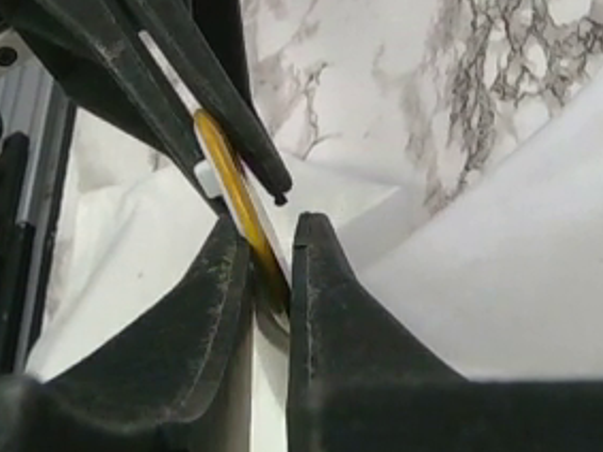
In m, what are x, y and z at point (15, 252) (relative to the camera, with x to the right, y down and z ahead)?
(-0.196, 0.017, 0.582)

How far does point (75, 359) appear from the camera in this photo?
47.6 centimetres

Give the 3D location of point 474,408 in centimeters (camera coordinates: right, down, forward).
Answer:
(0.7, 0.7, 3.4)

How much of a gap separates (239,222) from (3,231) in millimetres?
493

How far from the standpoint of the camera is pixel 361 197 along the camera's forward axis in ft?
1.352

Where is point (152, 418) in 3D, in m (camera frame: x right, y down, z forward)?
(-0.012, 0.015, 0.068)

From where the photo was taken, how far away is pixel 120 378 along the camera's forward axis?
0.265 feet

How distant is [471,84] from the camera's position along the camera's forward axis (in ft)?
1.320

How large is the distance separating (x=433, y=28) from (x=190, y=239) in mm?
177

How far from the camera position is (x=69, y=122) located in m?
0.633

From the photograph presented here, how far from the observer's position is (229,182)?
14.9cm

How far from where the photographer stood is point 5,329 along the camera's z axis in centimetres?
55.3

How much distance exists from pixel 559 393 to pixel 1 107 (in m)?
0.728

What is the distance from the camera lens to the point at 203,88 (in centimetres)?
15.6

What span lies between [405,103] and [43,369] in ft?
0.819

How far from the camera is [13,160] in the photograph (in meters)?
0.630
